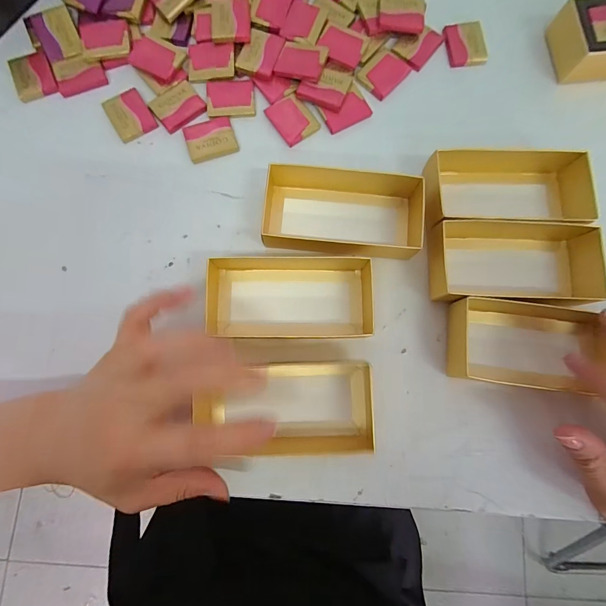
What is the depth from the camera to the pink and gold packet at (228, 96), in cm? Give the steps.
Edge pixels: (206, 98), (254, 98)
True size parallel to the image plane ≈ 4.0 cm
Apparent size = 254 − 206 = 48 px
Focal length ≈ 330 px
Distance from the camera = focal length × true size / apparent size = 330 × 4.0 / 48 = 27.5 cm
